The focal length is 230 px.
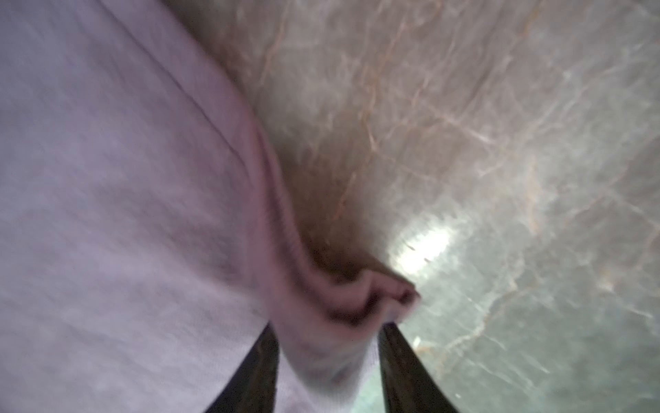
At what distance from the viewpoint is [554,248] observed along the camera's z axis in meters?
0.087

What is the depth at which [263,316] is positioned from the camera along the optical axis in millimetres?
95

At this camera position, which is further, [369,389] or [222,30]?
[369,389]

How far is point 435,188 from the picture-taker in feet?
0.273

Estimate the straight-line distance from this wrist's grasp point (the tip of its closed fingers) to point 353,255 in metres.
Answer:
0.033

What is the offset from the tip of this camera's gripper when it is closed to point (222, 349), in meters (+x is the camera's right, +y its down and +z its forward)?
(-0.044, 0.009, 0.006)

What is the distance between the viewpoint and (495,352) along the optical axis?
0.326 feet

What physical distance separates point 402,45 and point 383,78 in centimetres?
1.0

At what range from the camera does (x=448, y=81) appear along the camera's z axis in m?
0.075

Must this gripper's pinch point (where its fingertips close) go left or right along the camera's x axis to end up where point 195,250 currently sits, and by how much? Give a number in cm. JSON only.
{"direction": "left", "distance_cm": 4.8}

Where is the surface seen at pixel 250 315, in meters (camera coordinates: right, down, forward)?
(-0.031, 0.044, 0.095)

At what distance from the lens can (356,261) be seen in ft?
0.300

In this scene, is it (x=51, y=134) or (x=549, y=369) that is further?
(x=549, y=369)

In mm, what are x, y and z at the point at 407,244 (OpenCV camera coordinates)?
(31, 16, 89)

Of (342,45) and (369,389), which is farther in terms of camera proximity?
(369,389)

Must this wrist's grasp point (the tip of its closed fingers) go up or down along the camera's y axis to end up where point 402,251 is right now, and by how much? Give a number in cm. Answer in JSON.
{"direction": "up", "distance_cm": 3.2}

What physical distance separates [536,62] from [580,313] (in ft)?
0.305

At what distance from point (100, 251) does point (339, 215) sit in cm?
9.1

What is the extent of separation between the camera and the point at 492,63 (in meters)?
0.073

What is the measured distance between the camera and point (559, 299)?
9.2cm

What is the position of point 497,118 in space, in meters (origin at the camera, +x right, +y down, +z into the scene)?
(0.057, -0.026, 0.077)

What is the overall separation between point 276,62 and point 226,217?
0.052 metres

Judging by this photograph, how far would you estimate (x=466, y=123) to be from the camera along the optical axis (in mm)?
78

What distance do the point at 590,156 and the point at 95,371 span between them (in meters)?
0.212
